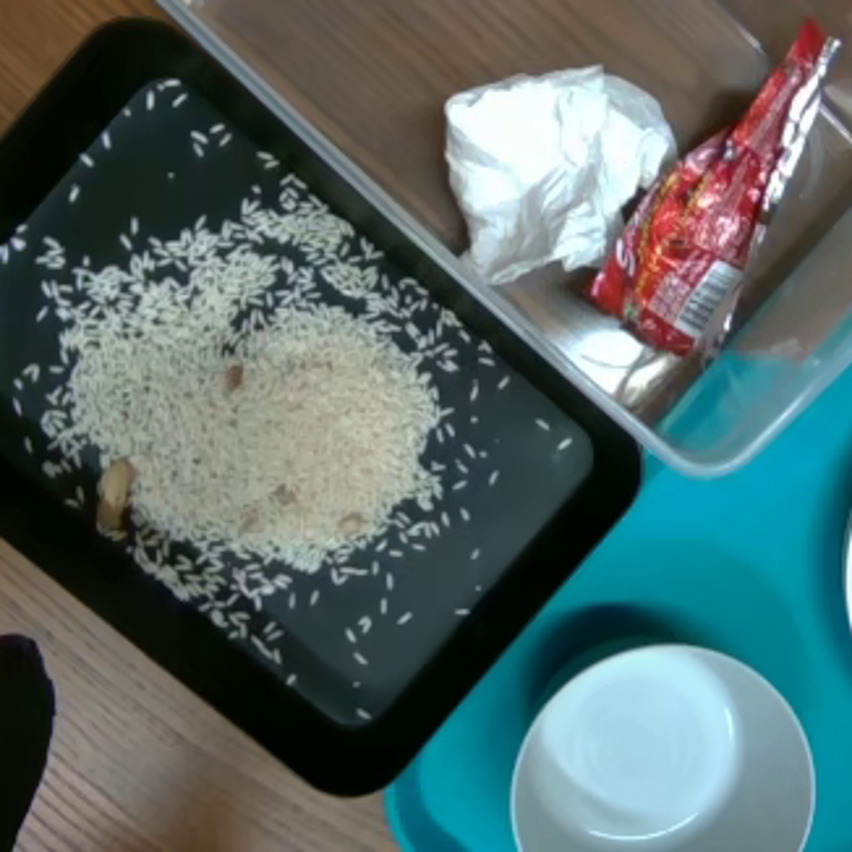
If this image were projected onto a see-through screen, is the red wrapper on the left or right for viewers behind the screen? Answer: Left.
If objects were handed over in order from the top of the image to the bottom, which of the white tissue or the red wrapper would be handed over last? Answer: The red wrapper.
